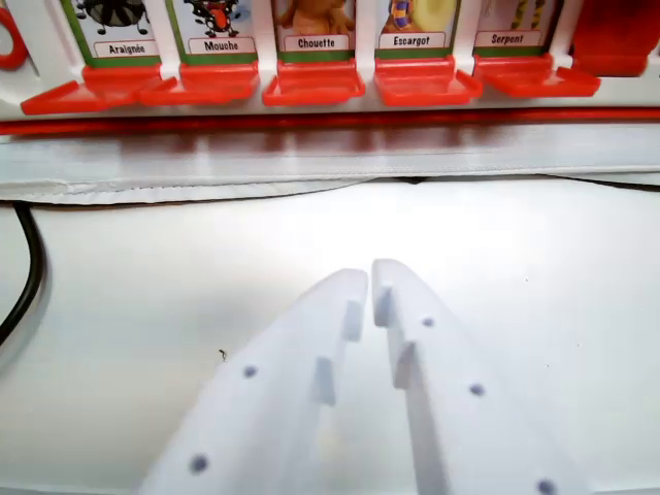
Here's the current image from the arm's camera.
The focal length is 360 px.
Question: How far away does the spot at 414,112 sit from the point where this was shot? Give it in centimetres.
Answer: Depth: 13.3 cm.

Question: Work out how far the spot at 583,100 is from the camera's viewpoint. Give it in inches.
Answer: The depth is 5.0 in.

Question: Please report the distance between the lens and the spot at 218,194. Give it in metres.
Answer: 0.142 m from the camera.

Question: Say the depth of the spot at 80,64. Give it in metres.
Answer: I'd say 0.118 m.

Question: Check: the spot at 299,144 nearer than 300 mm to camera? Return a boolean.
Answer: true

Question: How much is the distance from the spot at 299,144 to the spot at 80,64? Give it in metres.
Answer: That's roughly 0.076 m.

